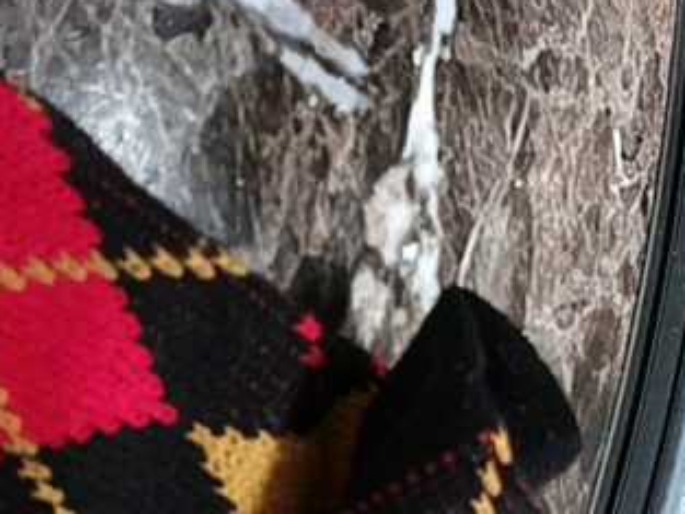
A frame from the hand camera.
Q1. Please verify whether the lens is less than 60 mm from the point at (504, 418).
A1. No

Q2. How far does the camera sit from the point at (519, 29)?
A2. Somewhere near 13.8 cm.

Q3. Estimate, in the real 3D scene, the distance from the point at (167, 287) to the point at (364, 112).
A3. ~4.6 cm

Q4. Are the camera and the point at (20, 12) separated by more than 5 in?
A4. No

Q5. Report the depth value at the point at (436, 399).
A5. 8.2 cm, roughly.

